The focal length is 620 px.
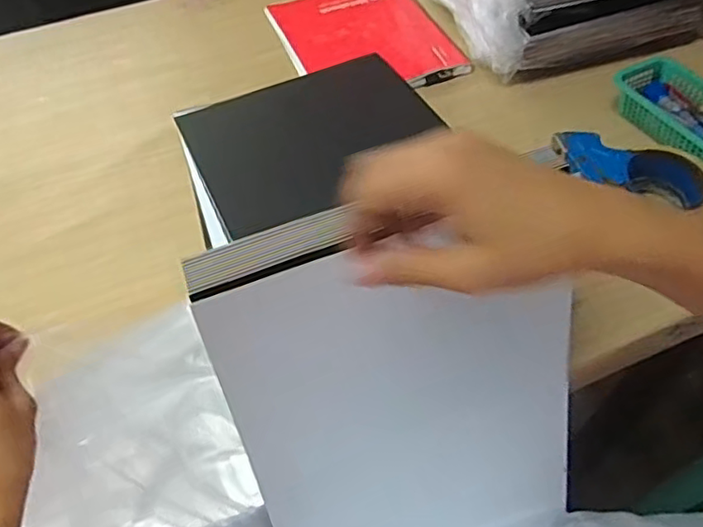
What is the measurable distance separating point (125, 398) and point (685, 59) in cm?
85.3

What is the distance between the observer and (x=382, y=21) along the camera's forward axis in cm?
91.3

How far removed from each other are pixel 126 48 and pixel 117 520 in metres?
0.699

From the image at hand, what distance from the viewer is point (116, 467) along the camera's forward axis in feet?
1.580

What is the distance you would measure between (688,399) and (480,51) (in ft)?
2.515

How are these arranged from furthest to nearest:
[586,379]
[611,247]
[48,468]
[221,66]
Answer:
[221,66]
[586,379]
[48,468]
[611,247]

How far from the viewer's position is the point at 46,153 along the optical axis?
77.9 cm

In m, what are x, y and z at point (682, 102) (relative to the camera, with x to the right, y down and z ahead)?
(0.395, -0.193, 0.716)

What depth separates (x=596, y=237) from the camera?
249 millimetres

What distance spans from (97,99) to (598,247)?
30.46 inches

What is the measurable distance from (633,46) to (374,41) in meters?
0.360

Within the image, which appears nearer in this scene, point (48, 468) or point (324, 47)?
point (48, 468)

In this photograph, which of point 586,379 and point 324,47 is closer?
point 586,379

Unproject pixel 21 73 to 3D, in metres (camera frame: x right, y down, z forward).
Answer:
(-0.488, -0.285, 0.913)

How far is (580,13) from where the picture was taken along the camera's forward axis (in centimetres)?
74.5

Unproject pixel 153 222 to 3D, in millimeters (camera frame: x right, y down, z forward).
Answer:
(-226, -50, 717)

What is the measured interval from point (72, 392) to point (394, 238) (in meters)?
0.295

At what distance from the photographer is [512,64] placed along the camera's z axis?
78.1 cm

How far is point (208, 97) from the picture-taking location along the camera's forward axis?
32.64 inches

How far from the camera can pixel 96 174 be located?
753 millimetres

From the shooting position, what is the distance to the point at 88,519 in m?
0.483

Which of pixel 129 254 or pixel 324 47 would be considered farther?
pixel 324 47

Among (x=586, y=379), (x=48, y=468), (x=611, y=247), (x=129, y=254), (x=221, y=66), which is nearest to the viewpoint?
(x=611, y=247)
